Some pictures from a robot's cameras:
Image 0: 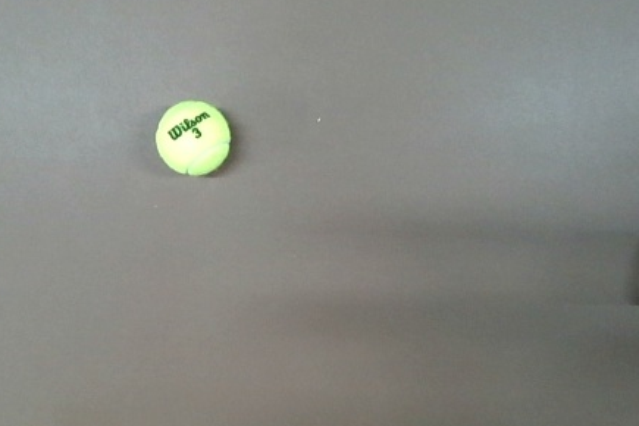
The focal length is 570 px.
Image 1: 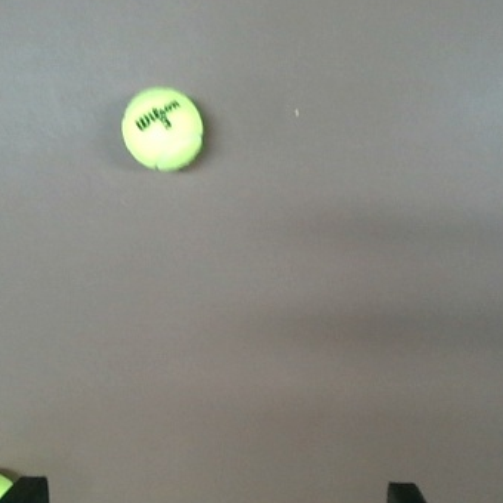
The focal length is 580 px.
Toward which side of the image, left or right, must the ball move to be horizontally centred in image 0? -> Right.
